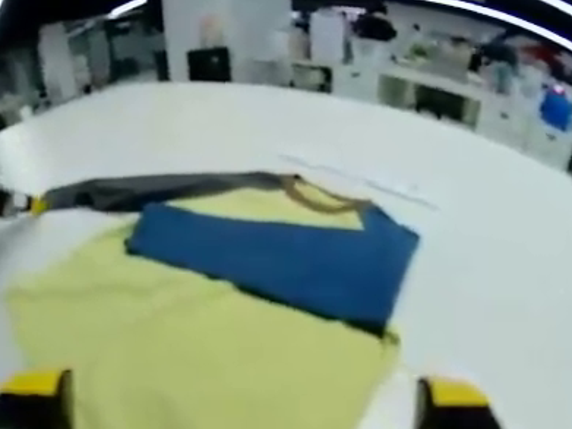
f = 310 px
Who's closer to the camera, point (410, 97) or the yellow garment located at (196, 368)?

yellow garment located at (196, 368)

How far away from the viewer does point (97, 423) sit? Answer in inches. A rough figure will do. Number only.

6

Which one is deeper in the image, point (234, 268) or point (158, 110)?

point (158, 110)

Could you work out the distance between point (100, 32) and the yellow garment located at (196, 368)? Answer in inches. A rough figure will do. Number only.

247

